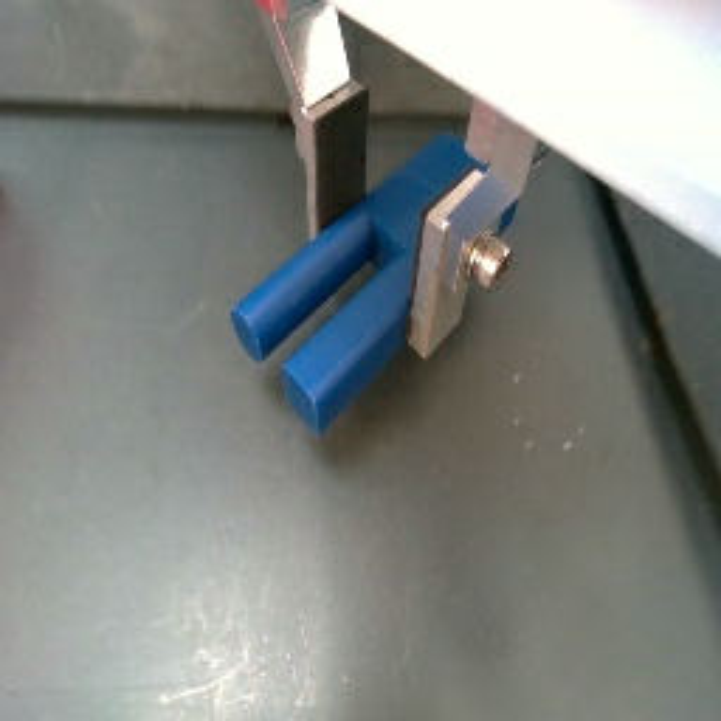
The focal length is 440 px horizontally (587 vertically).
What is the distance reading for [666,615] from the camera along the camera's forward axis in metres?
0.127

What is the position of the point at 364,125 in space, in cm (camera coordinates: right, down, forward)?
(0.4, -6.1, 14.9)

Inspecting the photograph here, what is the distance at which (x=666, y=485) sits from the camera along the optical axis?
0.473 feet

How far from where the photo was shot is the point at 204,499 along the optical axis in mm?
138

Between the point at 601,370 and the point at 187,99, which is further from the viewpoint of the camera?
the point at 187,99

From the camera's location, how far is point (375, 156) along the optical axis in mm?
215

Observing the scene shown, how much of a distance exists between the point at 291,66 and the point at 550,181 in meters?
0.139

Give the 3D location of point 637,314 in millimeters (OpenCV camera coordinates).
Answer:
(115, -15, 175)

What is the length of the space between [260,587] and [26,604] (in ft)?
0.215

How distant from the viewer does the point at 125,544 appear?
0.430ft

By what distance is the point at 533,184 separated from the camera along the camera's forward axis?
20.9 centimetres

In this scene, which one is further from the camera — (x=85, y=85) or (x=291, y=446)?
(x=85, y=85)

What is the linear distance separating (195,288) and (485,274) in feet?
0.372

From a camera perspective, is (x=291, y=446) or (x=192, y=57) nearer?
(x=291, y=446)

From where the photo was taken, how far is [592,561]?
133 millimetres

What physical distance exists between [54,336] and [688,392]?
226 millimetres

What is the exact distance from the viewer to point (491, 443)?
0.490ft

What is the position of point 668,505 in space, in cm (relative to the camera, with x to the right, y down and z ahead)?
(10.2, 3.5, 14.1)

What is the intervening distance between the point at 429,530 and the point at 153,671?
0.083 meters

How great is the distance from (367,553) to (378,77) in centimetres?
16.7

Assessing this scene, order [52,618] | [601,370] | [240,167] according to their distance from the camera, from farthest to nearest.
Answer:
1. [240,167]
2. [601,370]
3. [52,618]

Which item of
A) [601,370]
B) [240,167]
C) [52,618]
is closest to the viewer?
[52,618]

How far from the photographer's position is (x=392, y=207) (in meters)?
0.160
